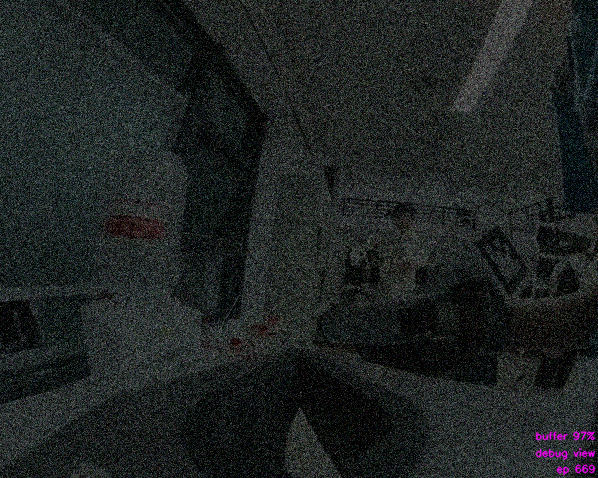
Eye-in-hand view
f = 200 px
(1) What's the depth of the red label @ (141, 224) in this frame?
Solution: 0.44m.
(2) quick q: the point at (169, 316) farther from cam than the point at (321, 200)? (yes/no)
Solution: No.
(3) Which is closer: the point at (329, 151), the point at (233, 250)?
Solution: The point at (233, 250).
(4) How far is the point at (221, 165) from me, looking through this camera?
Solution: 1.64m.
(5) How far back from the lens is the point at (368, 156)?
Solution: 2.95m.
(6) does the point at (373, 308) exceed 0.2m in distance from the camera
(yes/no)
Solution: No.
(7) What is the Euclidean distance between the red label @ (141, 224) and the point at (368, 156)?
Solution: 3.17m.
